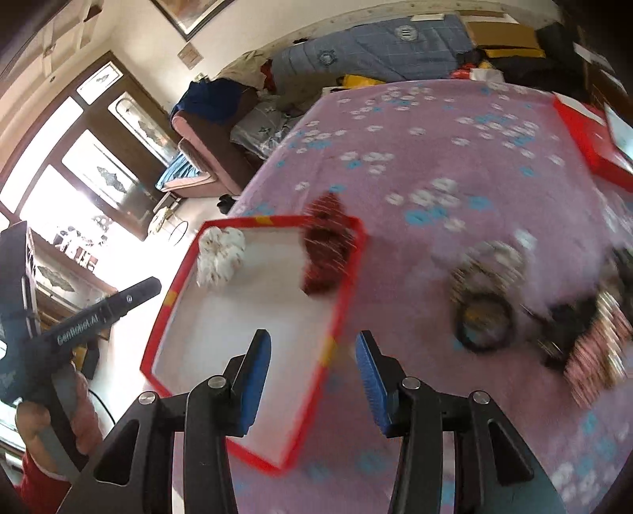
closest to lens, the spot at pixel 330,367 or the spot at pixel 227,308: spot at pixel 330,367
true distance the spot at pixel 227,308 to the spot at pixel 266,471 (centimeters): 19.6
farther from viewpoint the spot at pixel 266,471 vs the spot at pixel 157,144: spot at pixel 157,144
